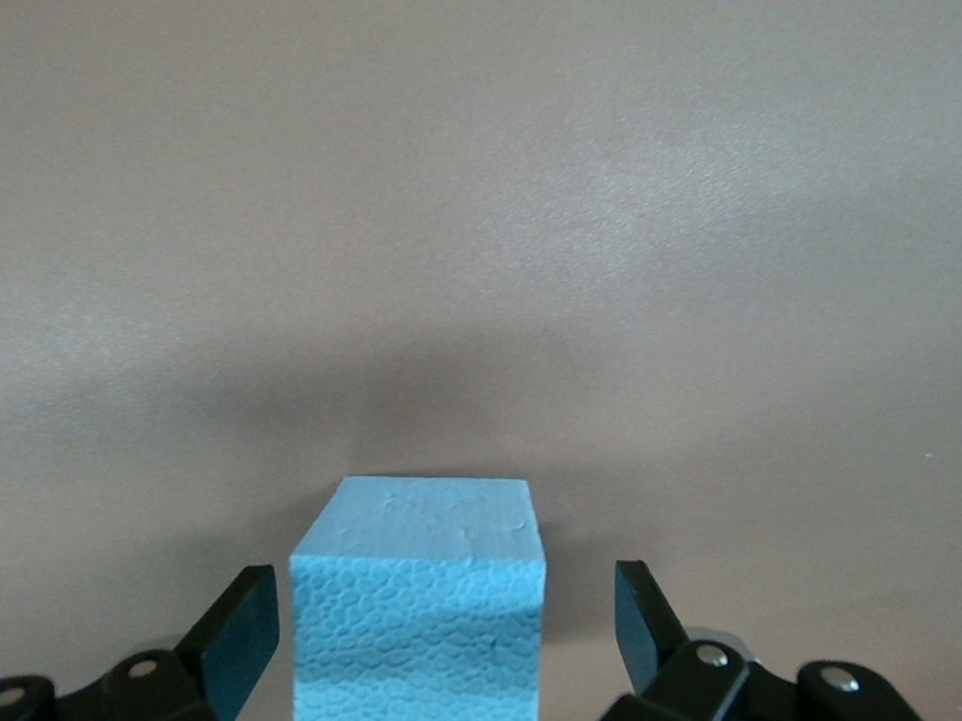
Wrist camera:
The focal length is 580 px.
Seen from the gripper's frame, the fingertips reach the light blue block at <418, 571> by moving 0.004 m to the left, 0.017 m up and 0.032 m back.
